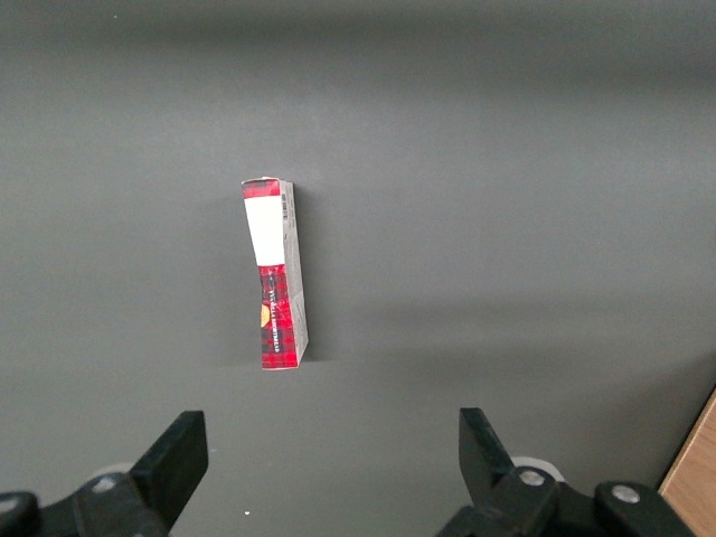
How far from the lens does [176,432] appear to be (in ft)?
0.40

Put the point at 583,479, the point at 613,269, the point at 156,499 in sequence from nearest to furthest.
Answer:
the point at 156,499 < the point at 613,269 < the point at 583,479

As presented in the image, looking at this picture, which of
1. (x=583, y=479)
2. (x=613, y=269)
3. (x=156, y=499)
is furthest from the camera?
(x=583, y=479)

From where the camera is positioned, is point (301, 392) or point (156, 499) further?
point (301, 392)

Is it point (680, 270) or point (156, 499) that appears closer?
point (156, 499)

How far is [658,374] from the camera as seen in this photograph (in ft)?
1.84

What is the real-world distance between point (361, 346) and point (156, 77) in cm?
39.7

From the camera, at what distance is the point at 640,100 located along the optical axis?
0.50 m

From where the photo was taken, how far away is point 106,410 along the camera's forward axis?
0.57 m

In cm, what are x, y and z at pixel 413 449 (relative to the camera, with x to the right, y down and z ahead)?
(7.1, 23.7, 58.6)

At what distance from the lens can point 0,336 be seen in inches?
18.91

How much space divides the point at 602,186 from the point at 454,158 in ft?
0.59

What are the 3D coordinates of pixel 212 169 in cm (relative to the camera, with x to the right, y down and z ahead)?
(-17.5, -12.3, 50.9)

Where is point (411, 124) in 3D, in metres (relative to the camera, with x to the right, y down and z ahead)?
(0.058, -0.173, 0.500)

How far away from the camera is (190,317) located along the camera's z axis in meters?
0.55

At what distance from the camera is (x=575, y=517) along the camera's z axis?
0.09m

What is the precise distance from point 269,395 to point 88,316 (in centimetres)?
24.7

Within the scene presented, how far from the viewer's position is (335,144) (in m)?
0.50

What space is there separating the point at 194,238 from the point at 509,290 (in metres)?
0.39

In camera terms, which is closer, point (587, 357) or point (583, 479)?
point (587, 357)

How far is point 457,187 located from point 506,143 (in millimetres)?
75

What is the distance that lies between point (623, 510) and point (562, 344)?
51.0cm

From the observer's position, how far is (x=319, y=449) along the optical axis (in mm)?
584
